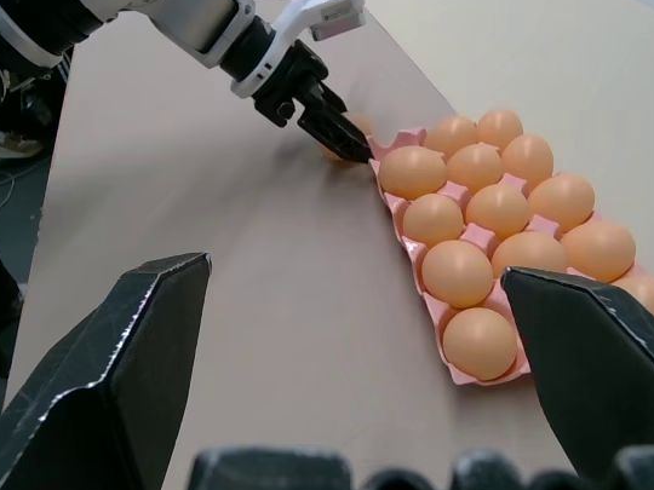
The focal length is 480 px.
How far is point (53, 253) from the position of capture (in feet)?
1.11

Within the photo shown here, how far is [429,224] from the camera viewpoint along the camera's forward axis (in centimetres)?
30.4

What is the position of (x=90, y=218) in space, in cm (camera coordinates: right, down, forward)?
(-18.1, -2.0, 36.2)

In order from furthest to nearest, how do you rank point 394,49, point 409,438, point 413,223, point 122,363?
point 394,49 → point 413,223 → point 409,438 → point 122,363

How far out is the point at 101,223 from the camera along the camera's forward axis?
0.36 m

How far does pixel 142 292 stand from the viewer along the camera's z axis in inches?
2.81

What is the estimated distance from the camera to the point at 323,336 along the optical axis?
28.5 centimetres

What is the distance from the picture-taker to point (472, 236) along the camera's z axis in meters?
0.30

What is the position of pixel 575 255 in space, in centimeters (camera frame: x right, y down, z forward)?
(14.4, 0.6, 27.8)

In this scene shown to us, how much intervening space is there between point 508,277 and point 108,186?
36.2 cm

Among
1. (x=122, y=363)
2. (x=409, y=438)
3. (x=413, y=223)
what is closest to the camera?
(x=122, y=363)

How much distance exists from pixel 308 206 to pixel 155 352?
30.3 cm

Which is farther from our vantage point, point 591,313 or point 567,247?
point 567,247

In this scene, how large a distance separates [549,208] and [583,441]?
0.841 feet

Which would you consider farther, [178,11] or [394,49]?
[394,49]

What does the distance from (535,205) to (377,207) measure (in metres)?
0.11

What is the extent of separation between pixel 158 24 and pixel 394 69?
0.926 ft

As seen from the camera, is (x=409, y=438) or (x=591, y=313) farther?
(x=409, y=438)

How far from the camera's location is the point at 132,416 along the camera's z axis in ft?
0.20

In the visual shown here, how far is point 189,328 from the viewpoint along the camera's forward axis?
8.8 centimetres

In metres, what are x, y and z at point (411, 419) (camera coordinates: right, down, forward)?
(0.044, 0.091, 0.249)

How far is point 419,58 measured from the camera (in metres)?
0.55

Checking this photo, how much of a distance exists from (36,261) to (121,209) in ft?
0.23
